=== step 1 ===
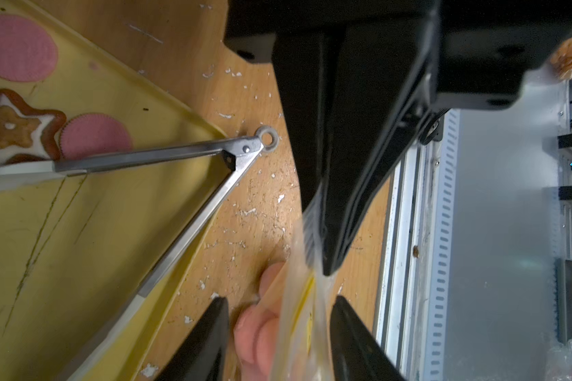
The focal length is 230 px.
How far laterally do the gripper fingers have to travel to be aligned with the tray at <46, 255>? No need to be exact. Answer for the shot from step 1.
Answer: Left: 6 in.
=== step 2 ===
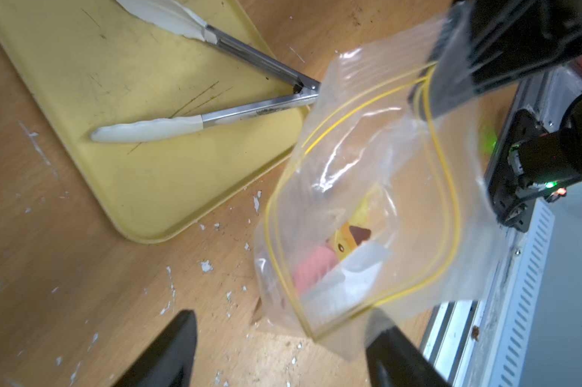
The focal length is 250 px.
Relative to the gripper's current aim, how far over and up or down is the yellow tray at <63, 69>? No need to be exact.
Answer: Left: 8 in, then up: 3 in.
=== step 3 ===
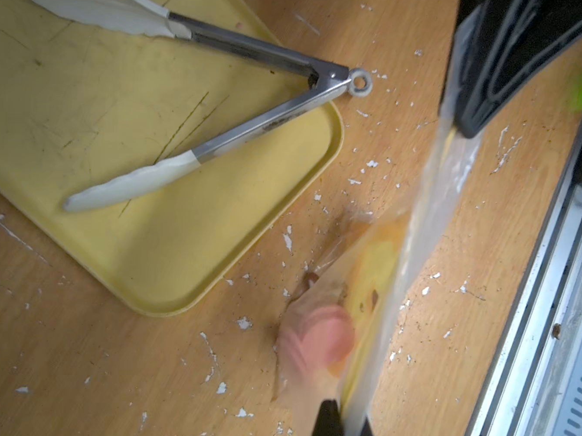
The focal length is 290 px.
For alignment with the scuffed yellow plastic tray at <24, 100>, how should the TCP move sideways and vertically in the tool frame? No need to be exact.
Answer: Left: 9 in, then up: 3 in.
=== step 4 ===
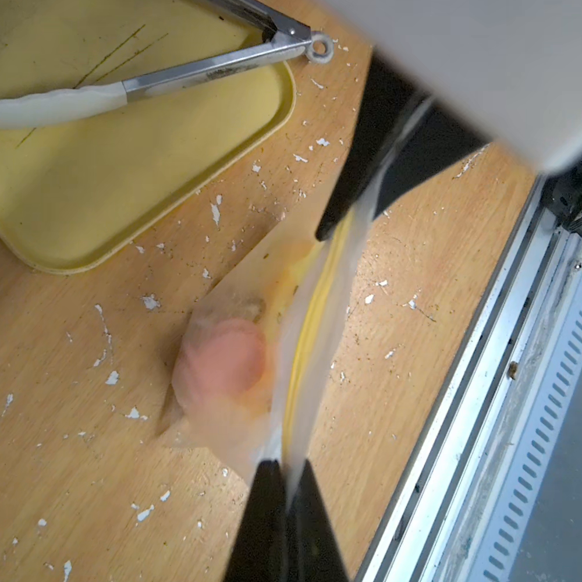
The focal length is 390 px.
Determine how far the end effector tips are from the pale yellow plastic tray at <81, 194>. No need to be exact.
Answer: 9 in.
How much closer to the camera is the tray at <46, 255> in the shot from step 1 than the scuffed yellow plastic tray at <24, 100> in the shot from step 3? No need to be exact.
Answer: 2 in.
